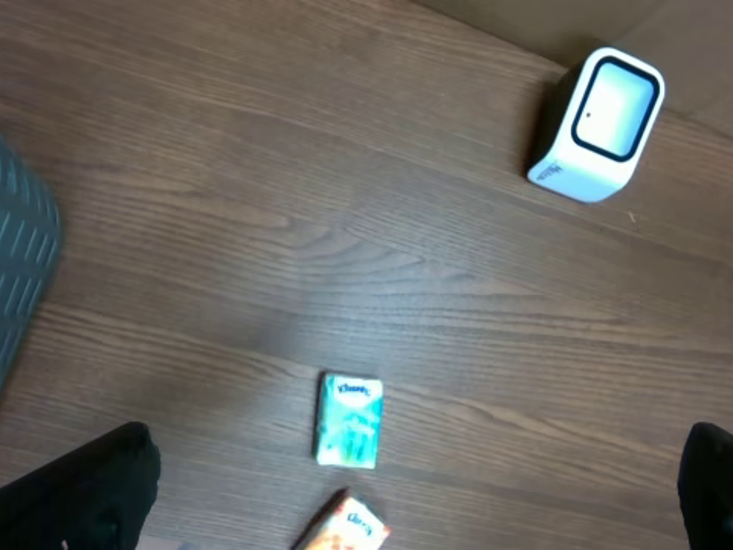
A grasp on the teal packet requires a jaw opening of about 52 mm.
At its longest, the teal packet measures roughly 74 mm.
